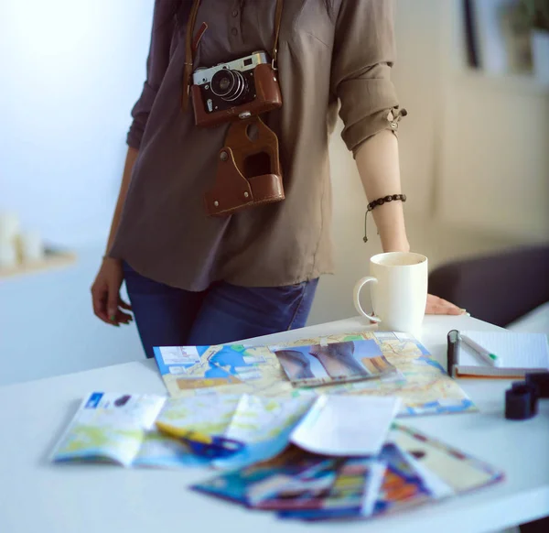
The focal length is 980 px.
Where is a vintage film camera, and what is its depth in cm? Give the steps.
Position in the image: (235, 90)
Edge pixels: (193, 104), (275, 76)
Size in the image = sqrt((275 - 193)^2 + (104 - 76)^2) = 87 px
Physical size ≈ 13.5 cm
Distance = focal length * physical size / size in the image = 980 * 13.5 / 87 = 152.1 cm
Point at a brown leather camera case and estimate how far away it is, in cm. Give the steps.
Position in the image: (239, 167)
Edge pixels: (228, 214), (263, 123)
Size in the image = sqrt((263 - 228)^2 + (214 - 123)^2) = 97 px
Physical size ≈ 15.4 cm
Distance = focal length * physical size / size in the image = 980 * 15.4 / 97 = 155.6 cm
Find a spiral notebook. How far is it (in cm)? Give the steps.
Position in the image: (505, 351)
Edge pixels: (447, 354), (548, 353)
Size in the image = sqrt((548 - 447)^2 + (354 - 353)^2) = 101 px
Physical size ≈ 12.6 cm
Distance = focal length * physical size / size in the image = 980 * 12.6 / 101 = 122.3 cm
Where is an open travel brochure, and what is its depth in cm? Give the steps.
Position in the image: (220, 428)
Edge pixels: (60, 439), (390, 422)
Size in the image = sqrt((390 - 60)^2 + (439 - 422)^2) = 330 px
Physical size ≈ 36.4 cm
Distance = focal length * physical size / size in the image = 980 * 36.4 / 330 = 108.1 cm
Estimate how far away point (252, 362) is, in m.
1.255
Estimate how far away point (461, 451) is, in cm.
103.4
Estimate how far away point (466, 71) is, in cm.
195.4
